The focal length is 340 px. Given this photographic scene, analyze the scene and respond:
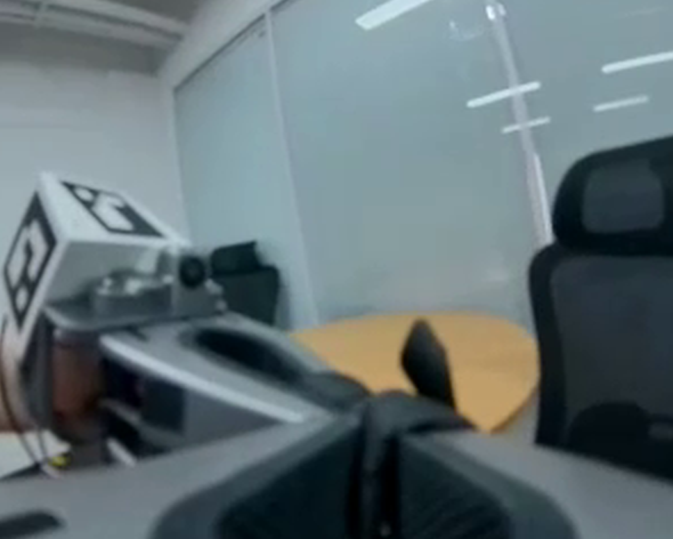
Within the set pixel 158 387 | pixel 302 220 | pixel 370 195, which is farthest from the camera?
pixel 302 220

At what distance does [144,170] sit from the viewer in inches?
89.71

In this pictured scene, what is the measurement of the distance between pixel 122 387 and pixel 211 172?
214.3 cm

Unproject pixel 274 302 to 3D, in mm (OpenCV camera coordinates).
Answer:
(-318, 171, 1773)

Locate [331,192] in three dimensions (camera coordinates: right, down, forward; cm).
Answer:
(-2.2, -33.7, 149.5)

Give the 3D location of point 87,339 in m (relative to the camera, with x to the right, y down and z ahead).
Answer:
(-0.096, 0.027, 0.119)

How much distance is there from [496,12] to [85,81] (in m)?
2.624

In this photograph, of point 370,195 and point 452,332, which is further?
point 370,195

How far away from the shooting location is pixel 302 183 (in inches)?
62.77

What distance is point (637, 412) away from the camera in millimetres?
385

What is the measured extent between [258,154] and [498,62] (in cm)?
123.3

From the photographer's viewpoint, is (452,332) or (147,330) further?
(452,332)

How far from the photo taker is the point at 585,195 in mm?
441

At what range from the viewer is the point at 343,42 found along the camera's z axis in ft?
4.340

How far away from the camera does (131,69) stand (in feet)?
7.350

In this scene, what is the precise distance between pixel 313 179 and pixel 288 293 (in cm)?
60.2

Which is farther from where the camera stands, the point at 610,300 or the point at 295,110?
the point at 295,110

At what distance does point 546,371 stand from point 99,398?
2.090 ft

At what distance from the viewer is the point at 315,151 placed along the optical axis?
1.509 metres

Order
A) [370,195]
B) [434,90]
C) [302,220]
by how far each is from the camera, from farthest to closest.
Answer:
1. [302,220]
2. [370,195]
3. [434,90]

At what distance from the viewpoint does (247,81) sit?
172.6cm

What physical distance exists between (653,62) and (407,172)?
36.14 inches

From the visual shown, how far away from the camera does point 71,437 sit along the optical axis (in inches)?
4.89
